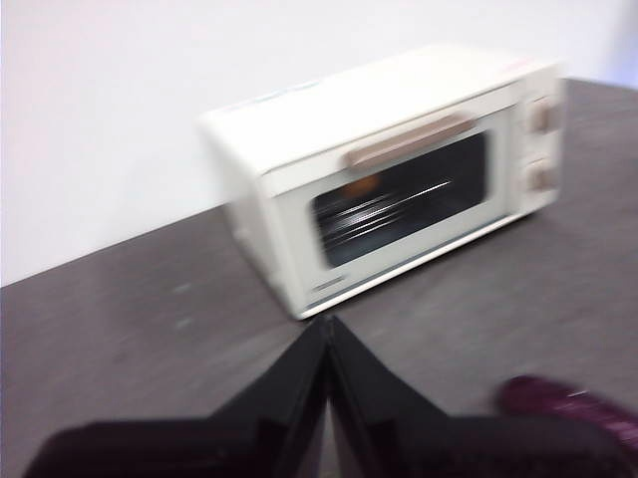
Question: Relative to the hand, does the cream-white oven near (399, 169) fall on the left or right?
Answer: right

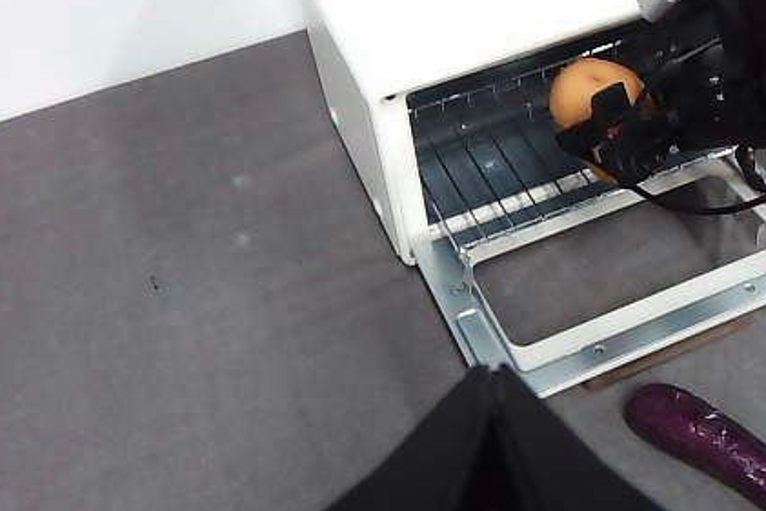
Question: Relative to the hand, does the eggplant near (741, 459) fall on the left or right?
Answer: right

